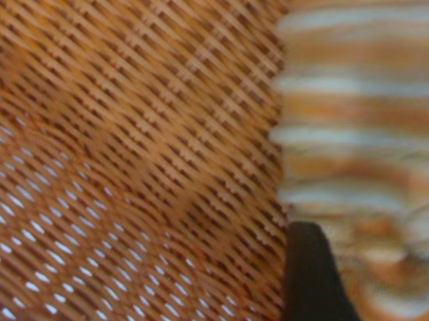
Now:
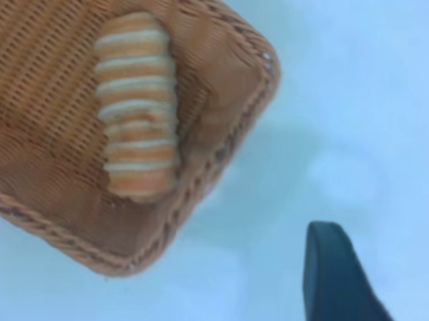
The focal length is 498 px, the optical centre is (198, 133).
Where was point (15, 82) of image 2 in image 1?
[105, 71]
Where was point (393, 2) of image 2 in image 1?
out of view
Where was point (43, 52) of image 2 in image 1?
[165, 14]
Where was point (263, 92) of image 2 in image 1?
out of view
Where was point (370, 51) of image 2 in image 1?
out of view
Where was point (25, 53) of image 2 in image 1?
[129, 13]
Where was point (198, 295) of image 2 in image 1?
out of view
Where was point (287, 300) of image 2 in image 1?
out of view
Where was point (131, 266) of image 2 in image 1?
out of view
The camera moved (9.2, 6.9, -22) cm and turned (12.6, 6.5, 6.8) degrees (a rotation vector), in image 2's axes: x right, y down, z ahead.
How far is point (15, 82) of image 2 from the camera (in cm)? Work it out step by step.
Same point in image 1: (105, 71)
Lens distortion: small
Corrected for the turn = (105, 71) rotated by (-12.6, -6.5, -6.8) degrees = (45, 196)
Shift in y = 196 − 82 = 114 px
Pixels from centre = 196 − 133 = 63 px
Depth = (focal length × move down − pixels from centre × move ahead) ÷ shift = (498 × 6.9 − 63 × (-22)) ÷ 114 = (3436.2 − (-1386)) ÷ 114 = 4822.2 ÷ 114 = 42.3 cm
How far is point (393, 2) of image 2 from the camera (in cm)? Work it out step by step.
Same point in image 1: out of view, so can't triangulate
Estimated depth ≈ 44.5 cm
